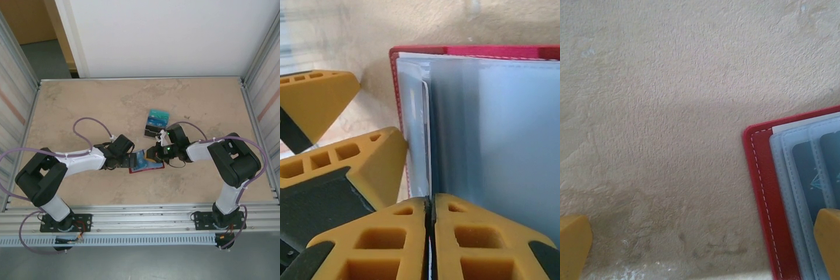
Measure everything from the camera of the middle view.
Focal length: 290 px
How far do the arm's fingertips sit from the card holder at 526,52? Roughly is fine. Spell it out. six centimetres
